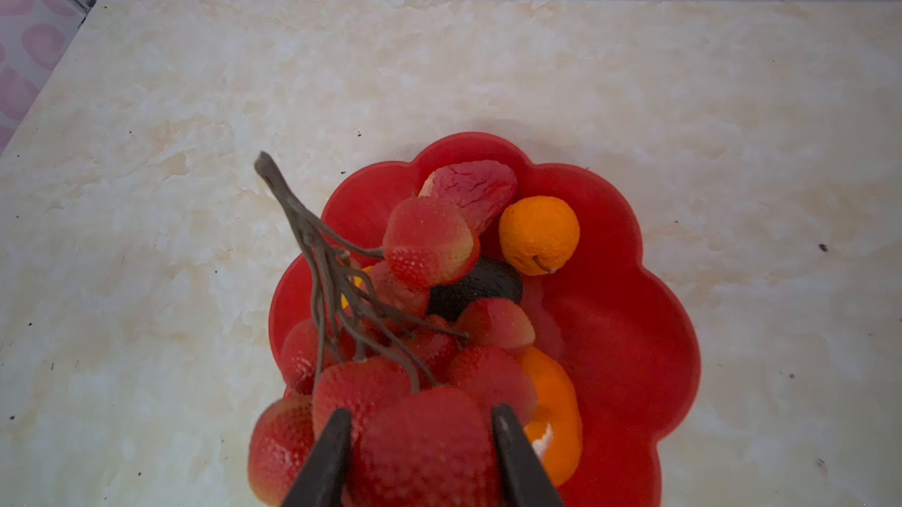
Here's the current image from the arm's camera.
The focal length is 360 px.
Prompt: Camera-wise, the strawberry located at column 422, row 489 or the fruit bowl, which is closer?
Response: strawberry

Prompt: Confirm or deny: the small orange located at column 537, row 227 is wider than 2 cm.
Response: Yes

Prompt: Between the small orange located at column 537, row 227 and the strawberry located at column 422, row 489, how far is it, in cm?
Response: 18.3

